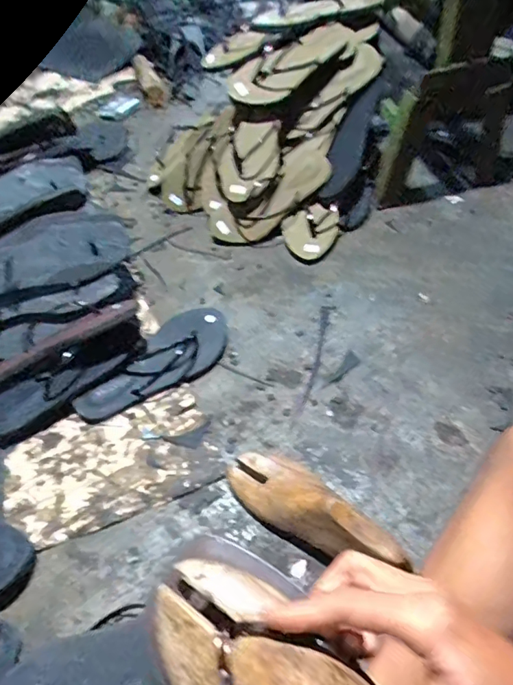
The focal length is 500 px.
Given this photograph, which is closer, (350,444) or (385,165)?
(350,444)

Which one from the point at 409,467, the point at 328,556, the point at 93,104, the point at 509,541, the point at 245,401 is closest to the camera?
the point at 509,541

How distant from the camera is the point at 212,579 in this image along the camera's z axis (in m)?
0.304

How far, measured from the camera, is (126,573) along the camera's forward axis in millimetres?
585

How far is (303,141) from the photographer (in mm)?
936

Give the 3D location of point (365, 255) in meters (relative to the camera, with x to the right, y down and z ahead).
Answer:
(0.196, -0.156, 0.899)

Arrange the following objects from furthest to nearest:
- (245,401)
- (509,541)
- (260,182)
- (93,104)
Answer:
(93,104) → (260,182) → (245,401) → (509,541)

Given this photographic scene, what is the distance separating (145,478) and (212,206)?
528mm

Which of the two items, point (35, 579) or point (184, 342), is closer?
point (35, 579)

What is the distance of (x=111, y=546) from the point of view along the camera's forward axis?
0.603m

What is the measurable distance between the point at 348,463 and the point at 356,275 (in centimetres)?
35.6

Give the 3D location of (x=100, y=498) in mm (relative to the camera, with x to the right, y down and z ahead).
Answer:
(-198, 198, 636)

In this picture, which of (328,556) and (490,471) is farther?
(328,556)

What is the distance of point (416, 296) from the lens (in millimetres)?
829

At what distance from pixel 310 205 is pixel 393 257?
17.7 cm

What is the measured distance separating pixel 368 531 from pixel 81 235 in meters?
0.587

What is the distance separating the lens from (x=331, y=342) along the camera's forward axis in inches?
30.86

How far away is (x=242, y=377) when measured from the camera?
0.756 meters

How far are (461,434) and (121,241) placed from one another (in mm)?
581

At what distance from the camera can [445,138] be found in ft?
3.277

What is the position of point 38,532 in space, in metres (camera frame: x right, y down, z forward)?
(-0.265, 0.232, 0.610)

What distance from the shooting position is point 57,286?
78.0 cm

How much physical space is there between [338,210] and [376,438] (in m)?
0.450
